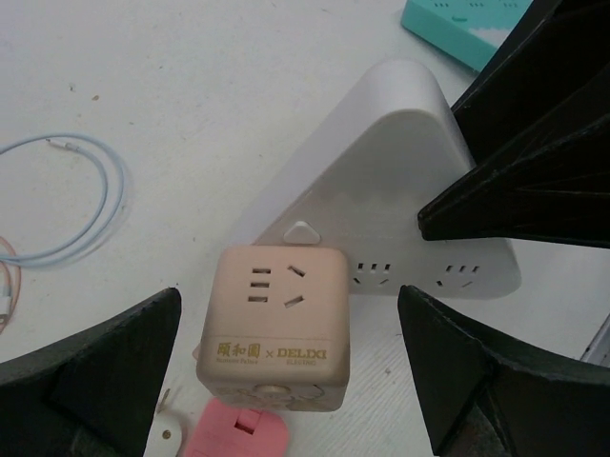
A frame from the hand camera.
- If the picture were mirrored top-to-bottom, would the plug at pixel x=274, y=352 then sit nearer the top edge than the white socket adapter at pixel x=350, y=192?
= yes
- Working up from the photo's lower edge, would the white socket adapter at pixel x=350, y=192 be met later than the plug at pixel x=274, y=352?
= yes
